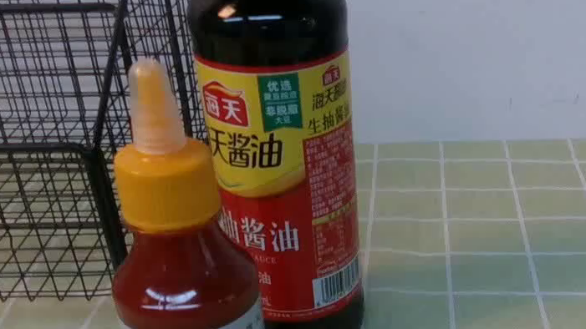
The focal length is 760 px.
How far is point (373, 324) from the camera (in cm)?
39.7
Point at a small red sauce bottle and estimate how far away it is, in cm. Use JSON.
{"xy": [185, 284], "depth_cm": 25.0}
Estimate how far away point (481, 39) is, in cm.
54.2
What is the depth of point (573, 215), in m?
0.486
